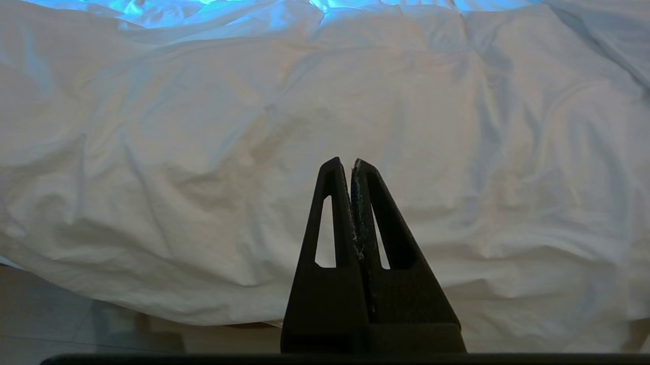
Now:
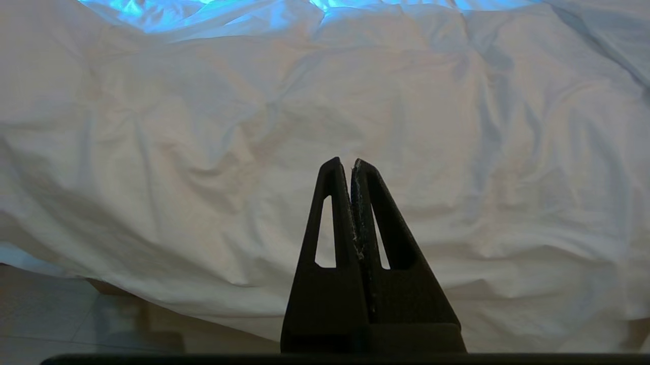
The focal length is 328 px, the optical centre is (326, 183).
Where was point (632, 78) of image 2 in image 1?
[632, 78]
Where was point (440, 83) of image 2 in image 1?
[439, 85]
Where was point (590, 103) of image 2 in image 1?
[590, 104]
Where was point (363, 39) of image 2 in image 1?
[363, 40]
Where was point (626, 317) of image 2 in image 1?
[627, 317]
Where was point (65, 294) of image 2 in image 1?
[66, 296]
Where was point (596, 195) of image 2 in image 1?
[596, 196]
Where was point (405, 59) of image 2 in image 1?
[405, 60]
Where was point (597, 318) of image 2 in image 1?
[598, 319]
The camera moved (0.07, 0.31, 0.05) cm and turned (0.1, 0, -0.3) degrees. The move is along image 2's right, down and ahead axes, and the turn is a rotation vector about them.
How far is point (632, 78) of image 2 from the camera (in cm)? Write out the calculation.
In image 1: (632, 78)
Lens distortion: small
Corrected for the turn = (632, 78) rotated by (-0.1, 0, 0.3) degrees = (632, 80)
Disparity in y = 80 − 78 = 2 px, too small to triangulate
Estimated depth ≈ 45.8 cm
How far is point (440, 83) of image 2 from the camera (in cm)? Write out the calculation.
In image 1: (439, 85)
Lens distortion: small
Corrected for the turn = (439, 85) rotated by (-0.1, 0, 0.3) degrees = (439, 86)
Disparity in y = 86 − 83 = 3 px, too small to triangulate
Estimated depth ≈ 44.8 cm
